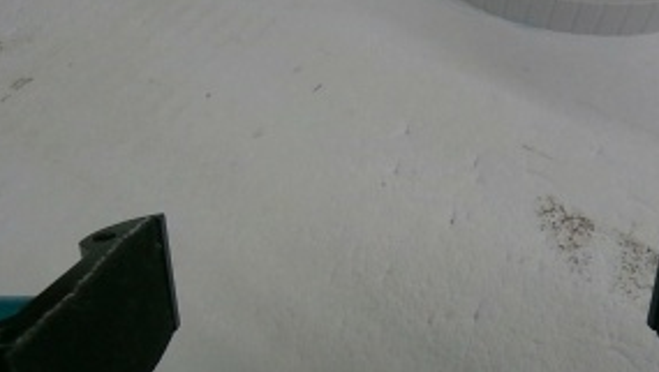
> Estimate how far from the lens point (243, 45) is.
22.8 cm
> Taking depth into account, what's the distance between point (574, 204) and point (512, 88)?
5.7 cm
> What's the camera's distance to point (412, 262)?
15.6 cm
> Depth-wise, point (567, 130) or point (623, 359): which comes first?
Point (623, 359)
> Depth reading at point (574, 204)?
16.4 cm
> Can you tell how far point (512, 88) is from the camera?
19.8 cm
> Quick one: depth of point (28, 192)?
18.5 cm
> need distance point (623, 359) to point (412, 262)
6.5 cm
